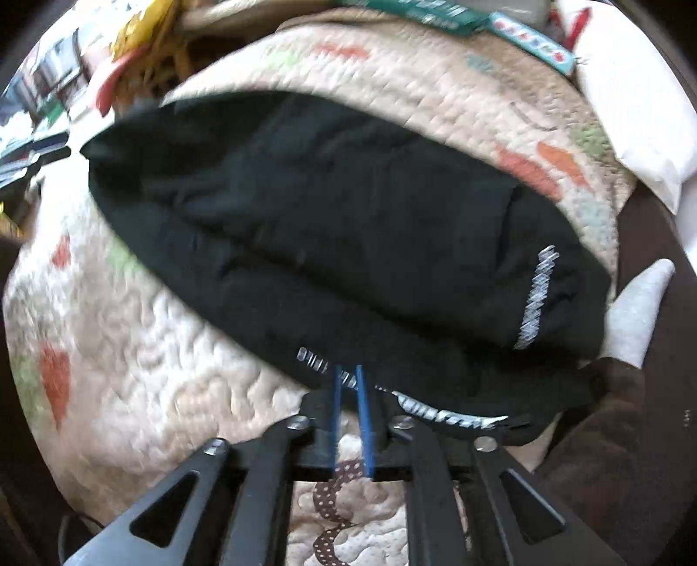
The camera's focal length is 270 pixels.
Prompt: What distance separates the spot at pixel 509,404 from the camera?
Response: 5.4 in, roughly.

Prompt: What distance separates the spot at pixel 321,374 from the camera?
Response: 5.9 in, roughly.

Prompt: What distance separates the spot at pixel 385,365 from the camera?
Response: 6.0 in, roughly.

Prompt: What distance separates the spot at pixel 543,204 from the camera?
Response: 5.5 in, roughly.

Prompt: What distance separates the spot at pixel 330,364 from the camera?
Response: 5.9 in, roughly.

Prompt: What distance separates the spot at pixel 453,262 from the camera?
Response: 5.7 in, roughly.

